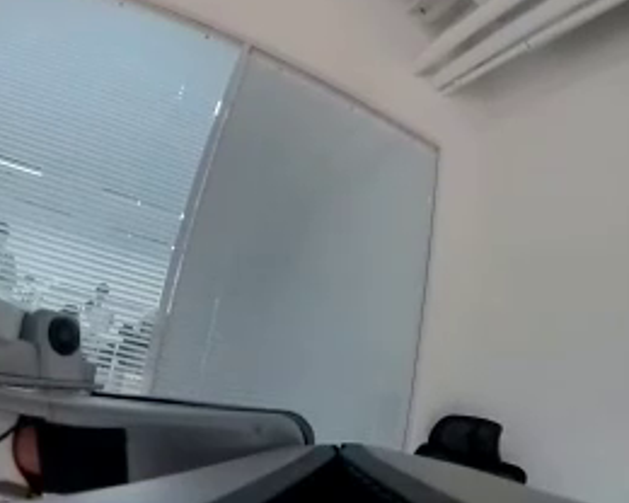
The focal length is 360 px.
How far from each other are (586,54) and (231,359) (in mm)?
2193

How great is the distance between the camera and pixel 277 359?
4.321 ft

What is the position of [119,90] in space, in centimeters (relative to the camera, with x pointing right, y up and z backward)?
(-72.0, 59.5, -121.5)

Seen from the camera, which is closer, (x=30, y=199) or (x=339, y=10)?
(x=30, y=199)

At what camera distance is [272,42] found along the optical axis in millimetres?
1529

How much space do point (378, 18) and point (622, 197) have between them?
1.559 metres

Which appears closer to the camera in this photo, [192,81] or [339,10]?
[192,81]

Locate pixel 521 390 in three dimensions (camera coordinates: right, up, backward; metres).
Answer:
(0.890, -0.599, -1.371)

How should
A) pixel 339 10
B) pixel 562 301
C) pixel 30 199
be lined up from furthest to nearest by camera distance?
pixel 339 10 > pixel 562 301 > pixel 30 199

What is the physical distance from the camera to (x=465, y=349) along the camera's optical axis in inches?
67.66

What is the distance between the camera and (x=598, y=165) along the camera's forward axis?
1316 mm

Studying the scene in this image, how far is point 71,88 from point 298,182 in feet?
3.064

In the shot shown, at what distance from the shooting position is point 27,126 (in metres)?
1.057

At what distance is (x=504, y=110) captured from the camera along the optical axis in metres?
1.922

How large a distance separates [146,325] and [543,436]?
1562 millimetres

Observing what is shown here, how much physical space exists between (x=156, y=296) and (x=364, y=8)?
182.2 cm

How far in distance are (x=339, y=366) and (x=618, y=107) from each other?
1677 millimetres

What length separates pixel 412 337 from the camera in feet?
5.305

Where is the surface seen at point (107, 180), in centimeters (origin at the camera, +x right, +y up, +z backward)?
(-70.9, 24.8, -116.2)

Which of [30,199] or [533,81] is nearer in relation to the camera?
[30,199]

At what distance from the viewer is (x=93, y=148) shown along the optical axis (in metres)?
1.152

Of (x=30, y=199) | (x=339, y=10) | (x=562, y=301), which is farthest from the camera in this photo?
(x=339, y=10)

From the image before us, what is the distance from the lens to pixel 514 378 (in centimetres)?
142.5
